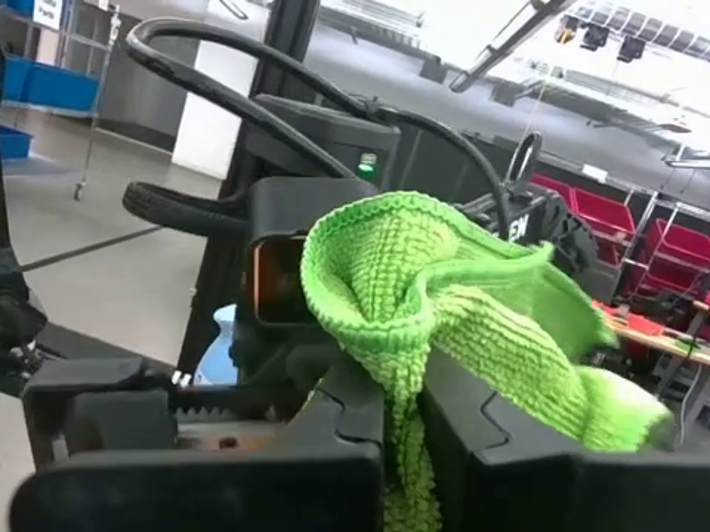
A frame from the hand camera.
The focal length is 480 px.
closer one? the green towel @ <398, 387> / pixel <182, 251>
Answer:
The green towel @ <398, 387>.
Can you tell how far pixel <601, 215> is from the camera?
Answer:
3.78 m.
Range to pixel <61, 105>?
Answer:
3.37 m.
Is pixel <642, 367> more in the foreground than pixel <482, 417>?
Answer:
No.
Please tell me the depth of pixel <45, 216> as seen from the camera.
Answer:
3.18 m.
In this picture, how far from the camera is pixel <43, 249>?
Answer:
2.72 m.
